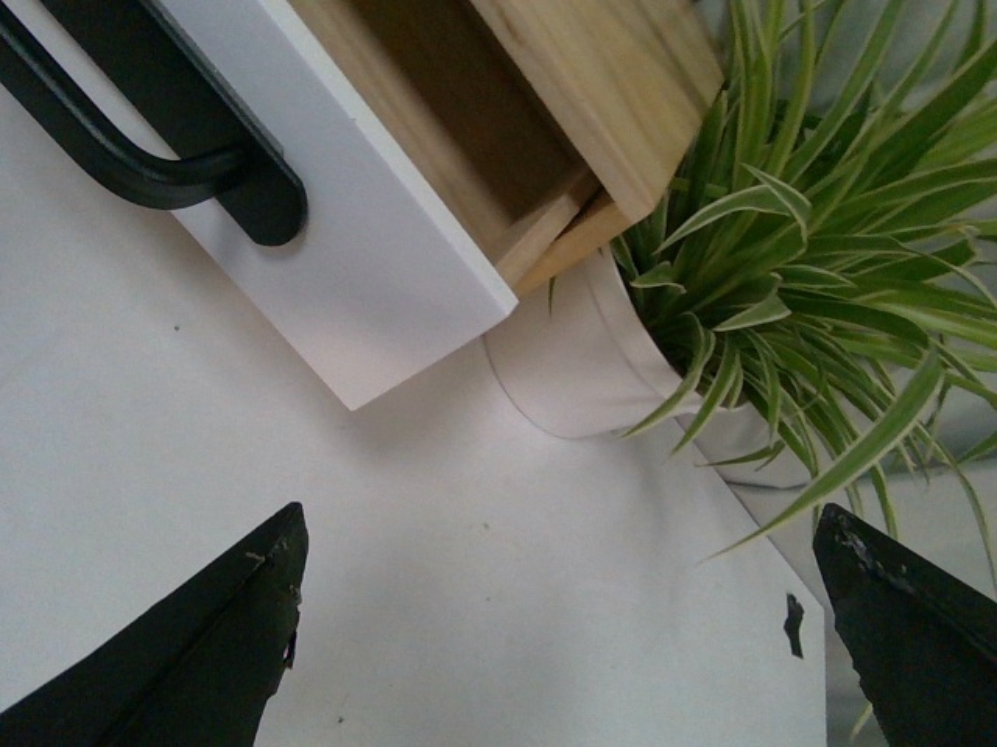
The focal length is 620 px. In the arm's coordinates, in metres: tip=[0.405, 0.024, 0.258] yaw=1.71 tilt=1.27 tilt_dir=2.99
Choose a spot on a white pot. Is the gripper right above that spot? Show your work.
White pot: at (578, 375)
Going straight down, the gripper lands at: (99, 689)
Error right in the image ≈ 0.191 m
Error up in the image ≈ 0.201 m
Image right, in the arm's axes = (cos(yaw), sin(yaw)) = (cos(1.71), sin(1.71)) = (-0.139, 0.990)
Image up, in the arm's axes = (-sin(yaw), cos(yaw)) = (-0.990, -0.139)
Move = error right × image right + error up × image up = 0.191 × (-0.139, 0.990) + 0.201 × (-0.990, -0.139) = (-0.226, 0.161) m
New position = tip + move = (0.405, 0.024) + (-0.226, 0.161) = (0.179, 0.185) m
Length of the move = √((-0.226)² + 0.161²) = 0.277 m
Lined up (within 0.02 m)? 0.277 ≥ 0.02, so no
